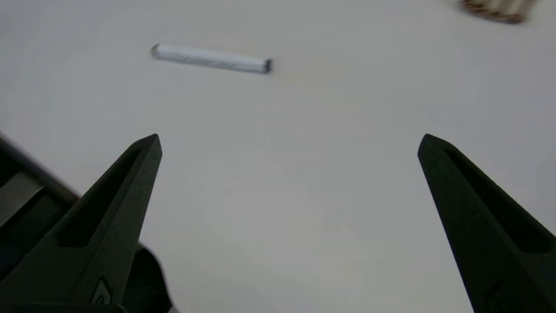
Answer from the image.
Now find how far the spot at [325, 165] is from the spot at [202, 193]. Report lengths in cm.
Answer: 12.1 cm.
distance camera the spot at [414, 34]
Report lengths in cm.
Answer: 43.1 cm.
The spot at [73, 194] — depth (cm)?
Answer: 30.7 cm.
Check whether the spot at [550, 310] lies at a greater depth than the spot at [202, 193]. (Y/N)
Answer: N.
